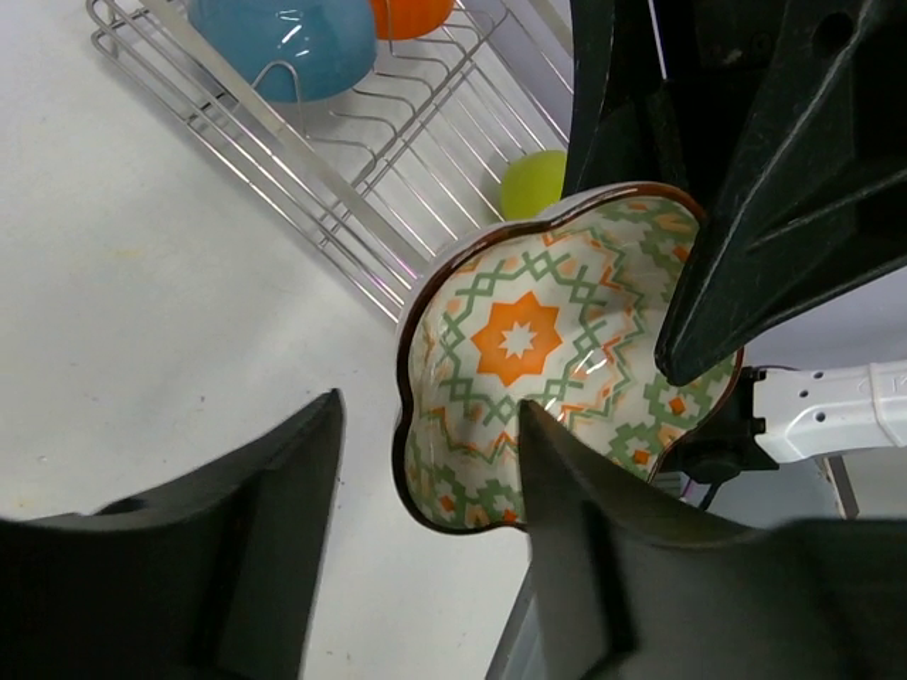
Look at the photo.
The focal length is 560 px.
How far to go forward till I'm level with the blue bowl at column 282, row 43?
24.8 cm in the pointing direction.
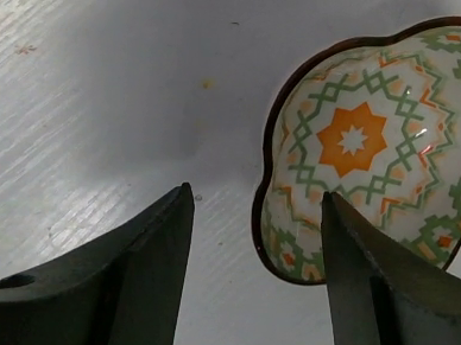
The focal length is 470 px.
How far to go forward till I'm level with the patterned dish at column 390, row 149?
3.3 cm in the pointing direction.
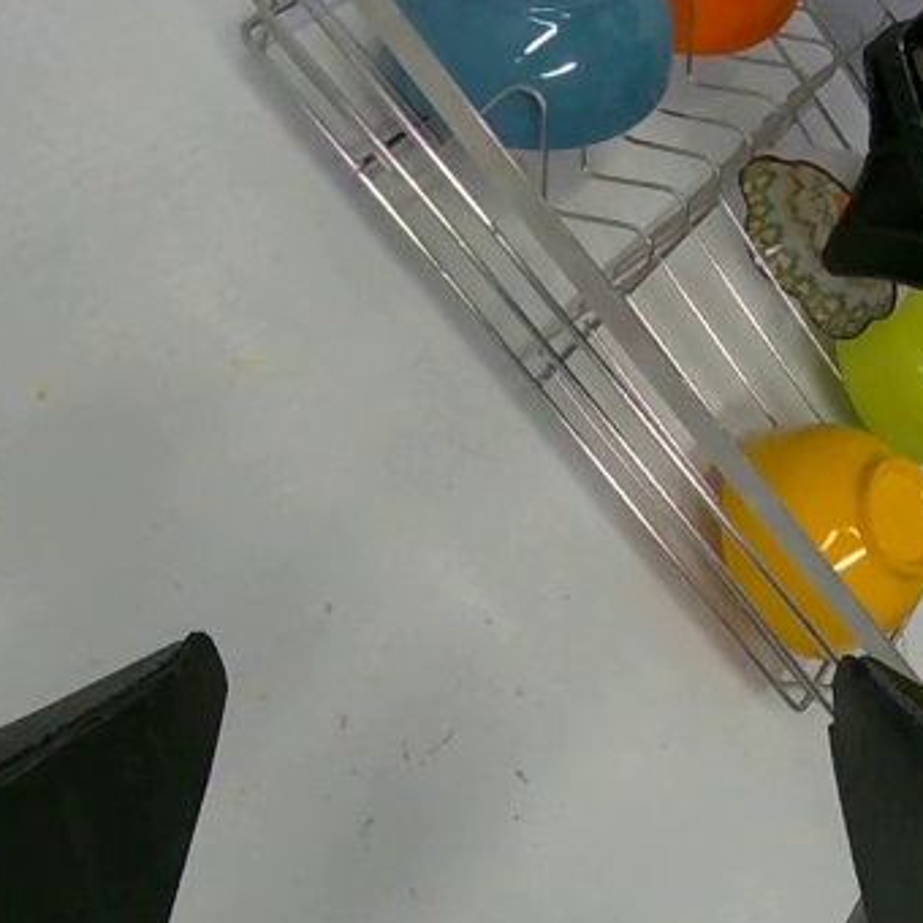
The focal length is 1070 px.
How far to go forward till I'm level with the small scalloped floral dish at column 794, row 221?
35.2 cm in the pointing direction.
